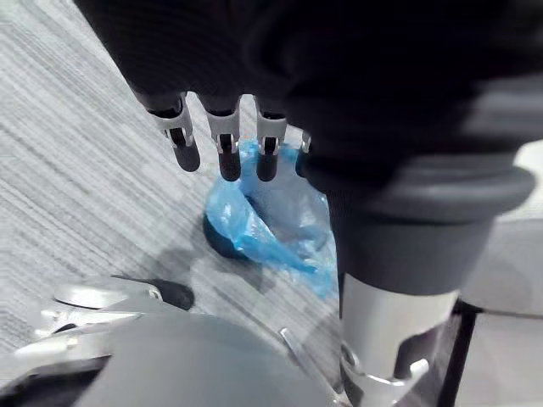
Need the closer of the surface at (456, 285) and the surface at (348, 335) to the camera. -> The surface at (456, 285).
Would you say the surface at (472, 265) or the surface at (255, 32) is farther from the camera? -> The surface at (472, 265).
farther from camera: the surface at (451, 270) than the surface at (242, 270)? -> No.
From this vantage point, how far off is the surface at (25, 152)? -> 481 mm.
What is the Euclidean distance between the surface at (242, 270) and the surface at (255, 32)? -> 631 mm.
